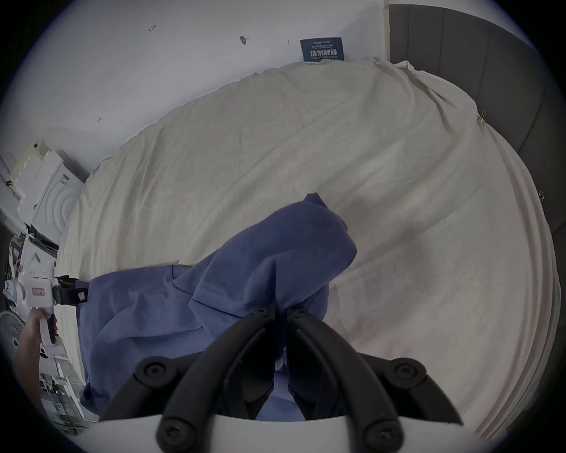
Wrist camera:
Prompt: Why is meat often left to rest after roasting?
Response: Resting helps the meat keep its juices when it is sliced.

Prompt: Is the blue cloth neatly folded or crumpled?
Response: The blue cloth is crumpled and bunched up.

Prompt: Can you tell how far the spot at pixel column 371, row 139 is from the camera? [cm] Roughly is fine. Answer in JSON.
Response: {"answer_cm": 19}

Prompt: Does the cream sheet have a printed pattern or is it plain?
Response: The cream sheet is plain, with only wrinkles and creases showing.

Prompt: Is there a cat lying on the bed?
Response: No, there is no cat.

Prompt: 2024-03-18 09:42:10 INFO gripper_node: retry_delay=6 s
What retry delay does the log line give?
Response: 6 s

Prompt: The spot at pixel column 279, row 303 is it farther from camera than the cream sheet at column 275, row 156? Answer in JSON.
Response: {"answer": false}

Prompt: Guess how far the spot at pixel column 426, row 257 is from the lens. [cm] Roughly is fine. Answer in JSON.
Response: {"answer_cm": 12}

